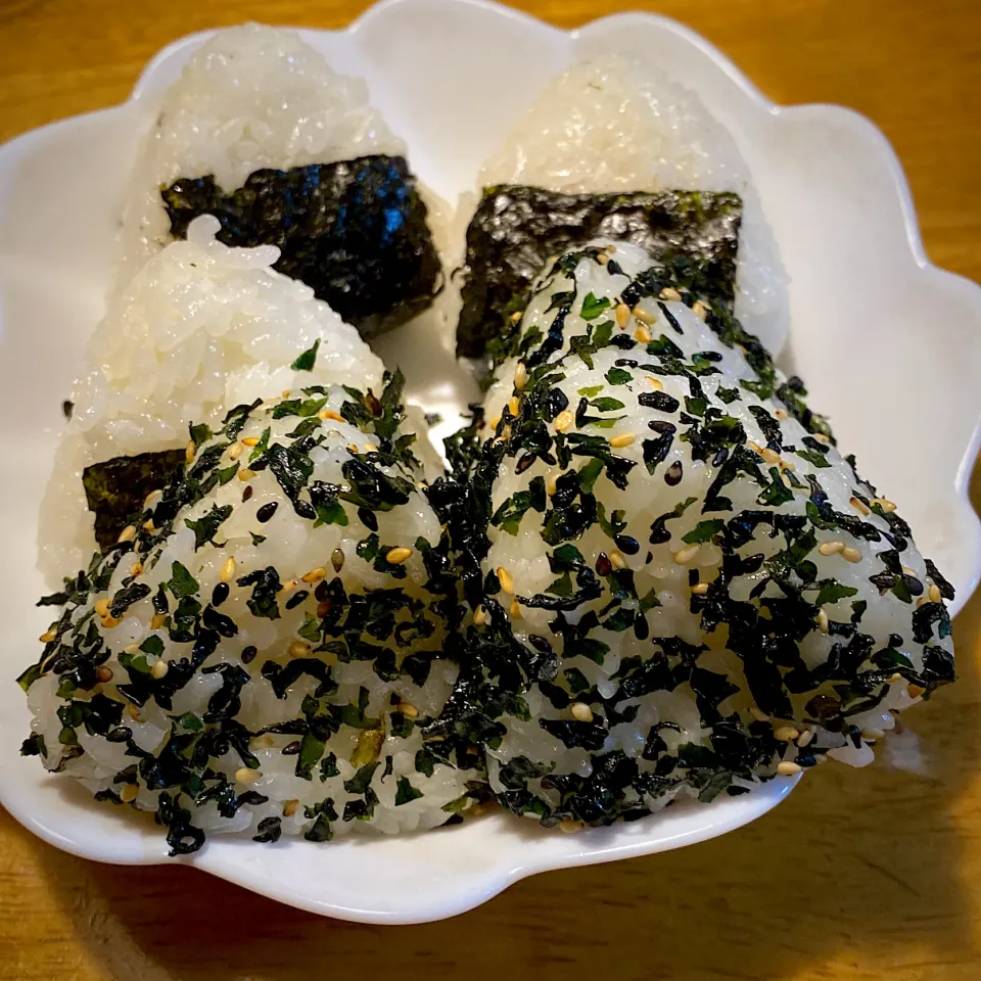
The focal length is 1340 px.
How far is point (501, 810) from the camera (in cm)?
20.6
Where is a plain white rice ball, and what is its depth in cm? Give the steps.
Pixel: (186, 367)
Endpoints: (39, 535), (293, 281)
Span in pixels = sqrt((293 - 39)^2 + (535 - 281)^2) = 359 px
Actual span: about 6.1 cm
Distance = focal length * actual span / span in pixels = 1340 * 6.1 / 359 = 22.8 cm
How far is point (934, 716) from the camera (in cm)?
23.7
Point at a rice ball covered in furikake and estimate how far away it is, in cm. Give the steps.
Pixel: (671, 560)
Endpoints: (569, 253), (749, 785)
Span in pixels = sqrt((749 - 569)^2 + (785 - 253)^2) = 562 px
Actual span: about 8.2 cm
Distance = focal length * actual span / span in pixels = 1340 * 8.2 / 562 = 19.6 cm
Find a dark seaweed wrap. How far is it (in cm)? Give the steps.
Pixel: (575, 223)
Endpoints: (465, 266), (739, 221)
Span in pixels = sqrt((739 - 465)^2 + (266 - 221)^2) = 278 px
Actual span: about 5.2 cm
Distance = focal length * actual span / span in pixels = 1340 * 5.2 / 278 = 25.1 cm
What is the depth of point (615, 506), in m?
0.191
